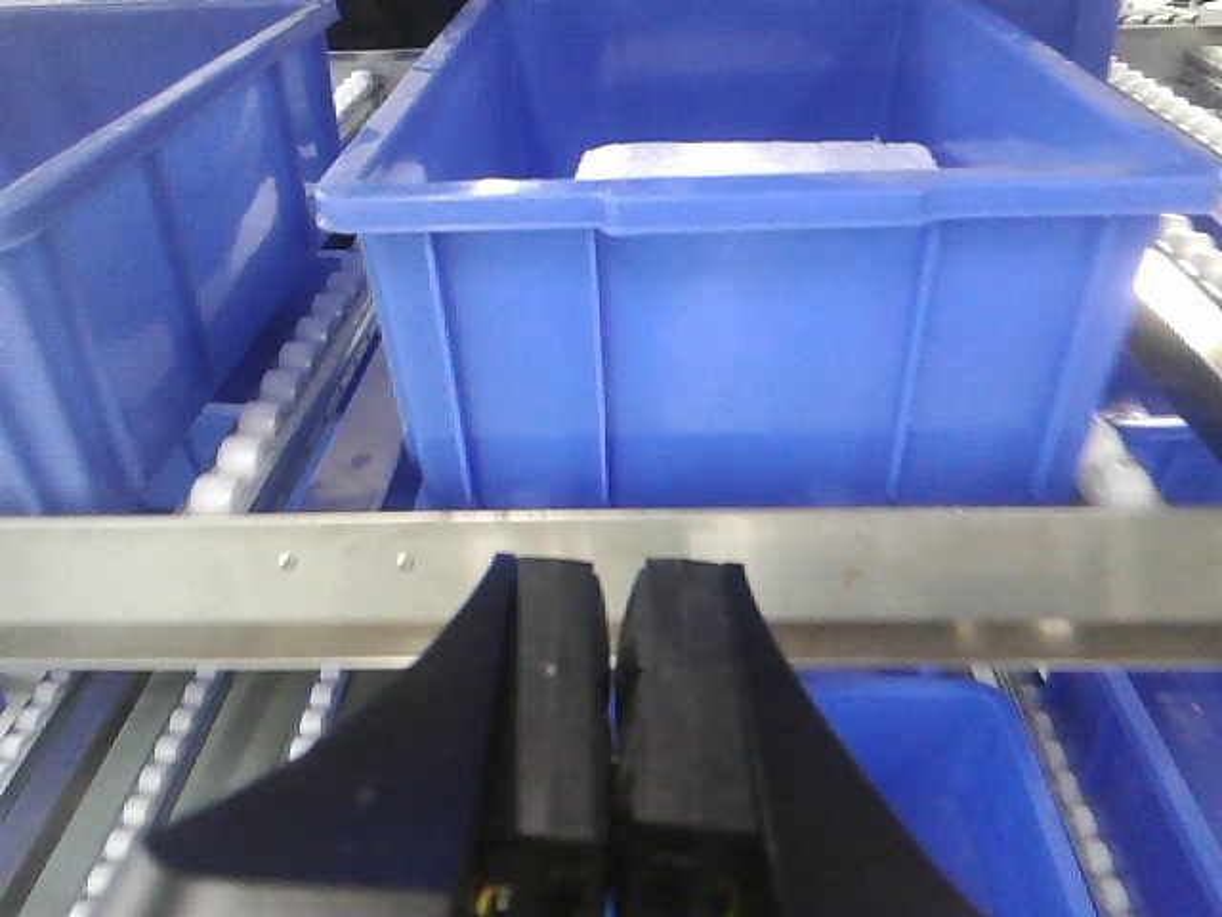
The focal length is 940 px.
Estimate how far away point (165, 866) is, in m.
0.06
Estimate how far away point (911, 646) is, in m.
0.46
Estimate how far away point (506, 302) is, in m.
0.40
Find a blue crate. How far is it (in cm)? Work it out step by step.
Position in the image: (778, 339)
Edge pixels: (365, 254), (1138, 254)
Size in the image = 1138 − 365 = 773 px
Actual size ≈ 31.9 cm
Distance from the camera = focal length × actual size / size in the image = 940 × 31.9 / 773 = 38.8 cm
